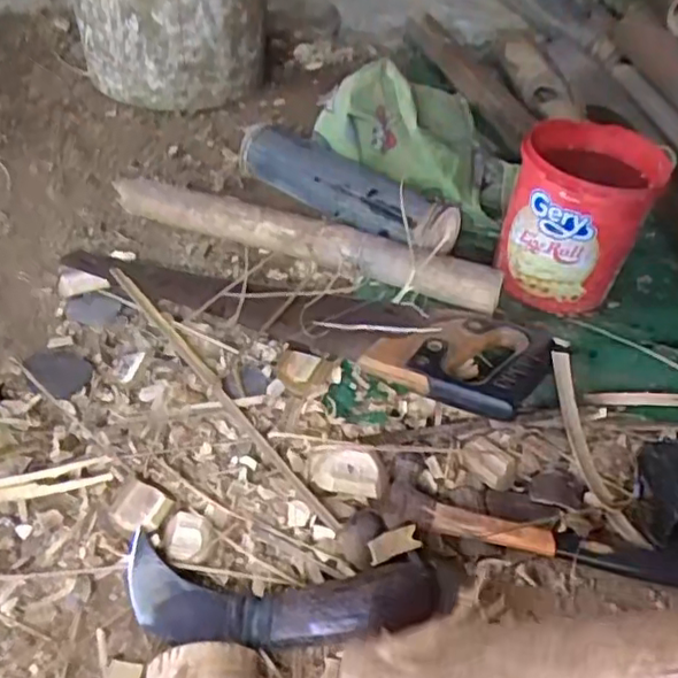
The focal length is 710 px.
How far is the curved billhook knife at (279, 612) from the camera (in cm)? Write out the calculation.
Edges: (127, 573), (453, 606)
Actual span across the view ≈ 22.8 cm
Span in pixels = √((453 − 127)² + (606 − 573)²) = 328 px
Distance = focal length × actual span / span in pixels = 710 × 22.8 / 328 = 49.4 cm
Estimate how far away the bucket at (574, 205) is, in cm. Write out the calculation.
Edges: (618, 125), (522, 302)
Actual span across the view ≈ 21.3 cm
Span in pixels = √((618 − 522)² + (302 − 125)²) = 201 px
Distance = focal length × actual span / span in pixels = 710 × 21.3 / 201 = 75.2 cm
